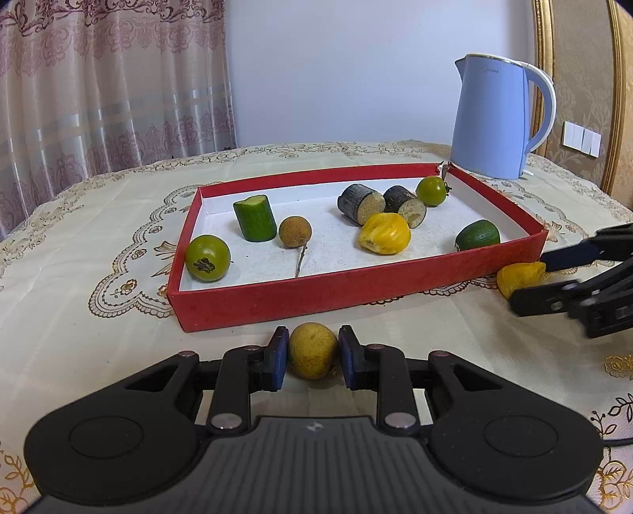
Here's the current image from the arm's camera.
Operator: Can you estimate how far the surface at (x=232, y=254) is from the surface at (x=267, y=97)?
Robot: ~114.6 cm
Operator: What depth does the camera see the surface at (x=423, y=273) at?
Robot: Close to 19.0 cm.
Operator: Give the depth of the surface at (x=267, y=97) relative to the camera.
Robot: 113.7 cm or so.
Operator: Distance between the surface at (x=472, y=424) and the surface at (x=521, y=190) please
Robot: Close to 49.4 cm.
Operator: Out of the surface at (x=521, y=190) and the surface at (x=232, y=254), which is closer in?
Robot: The surface at (x=232, y=254).
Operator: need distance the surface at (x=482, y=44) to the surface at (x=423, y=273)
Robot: roughly 108.6 cm
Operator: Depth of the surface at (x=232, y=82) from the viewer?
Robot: Around 112.3 cm.
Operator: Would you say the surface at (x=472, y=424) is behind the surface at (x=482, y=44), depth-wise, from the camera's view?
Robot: no
